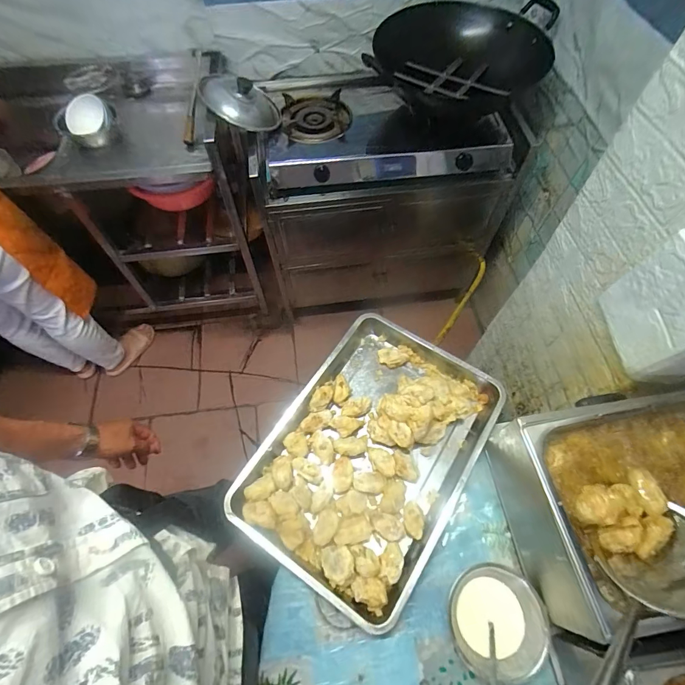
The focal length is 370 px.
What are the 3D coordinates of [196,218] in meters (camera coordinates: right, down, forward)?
(-0.541, -0.460, 1.390)

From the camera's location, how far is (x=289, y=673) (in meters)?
0.58

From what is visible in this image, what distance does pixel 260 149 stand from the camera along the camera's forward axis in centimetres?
123.5

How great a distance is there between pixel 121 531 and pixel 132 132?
128.0cm

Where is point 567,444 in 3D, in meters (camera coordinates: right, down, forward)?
(0.342, 0.155, 0.570)

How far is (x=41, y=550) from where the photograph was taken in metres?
0.24

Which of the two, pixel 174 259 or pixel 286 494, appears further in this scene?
pixel 174 259

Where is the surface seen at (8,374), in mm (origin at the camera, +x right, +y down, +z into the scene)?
(-1308, 125, 1465)

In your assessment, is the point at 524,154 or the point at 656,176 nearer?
the point at 656,176

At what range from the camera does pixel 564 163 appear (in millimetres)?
1077

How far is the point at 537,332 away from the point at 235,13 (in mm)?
1184

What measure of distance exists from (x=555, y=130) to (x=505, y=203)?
22.4 centimetres

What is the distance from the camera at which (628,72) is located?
2.895 ft

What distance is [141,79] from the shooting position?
1174 mm

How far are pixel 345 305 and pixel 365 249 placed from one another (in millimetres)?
380

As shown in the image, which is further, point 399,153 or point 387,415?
point 399,153

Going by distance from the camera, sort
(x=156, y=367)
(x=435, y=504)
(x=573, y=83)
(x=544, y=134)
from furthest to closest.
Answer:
1. (x=156, y=367)
2. (x=544, y=134)
3. (x=573, y=83)
4. (x=435, y=504)

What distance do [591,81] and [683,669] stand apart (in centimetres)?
119.4

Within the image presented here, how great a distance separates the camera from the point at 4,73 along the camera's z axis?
108.8 centimetres

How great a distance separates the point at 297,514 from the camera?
670 mm

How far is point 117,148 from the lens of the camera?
104.9 centimetres

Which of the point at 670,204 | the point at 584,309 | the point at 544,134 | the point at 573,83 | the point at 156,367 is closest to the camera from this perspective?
the point at 670,204

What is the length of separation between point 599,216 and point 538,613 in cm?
67.7
